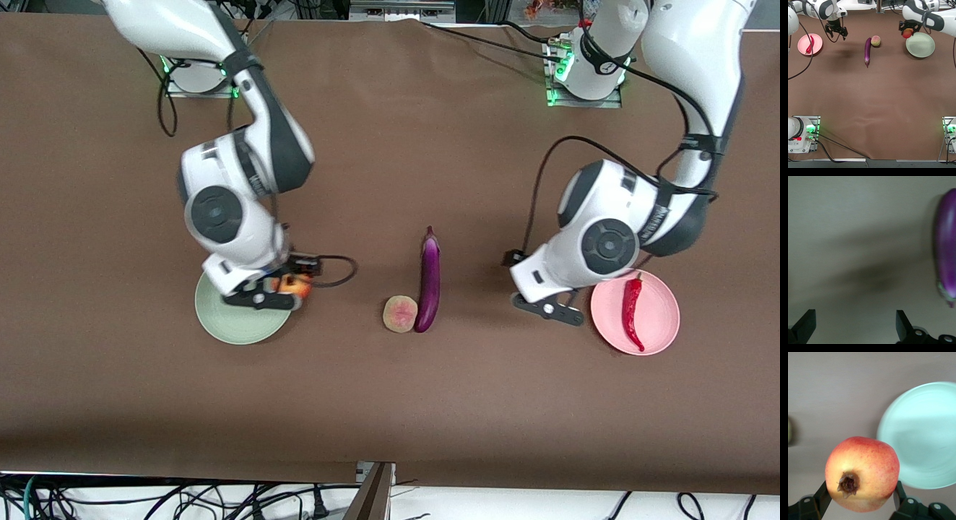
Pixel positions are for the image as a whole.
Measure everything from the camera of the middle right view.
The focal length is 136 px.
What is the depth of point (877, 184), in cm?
24.4
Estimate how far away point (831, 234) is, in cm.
26.6
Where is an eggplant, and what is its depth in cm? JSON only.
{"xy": [948, 245], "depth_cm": 25.0}
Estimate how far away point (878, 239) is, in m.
0.27
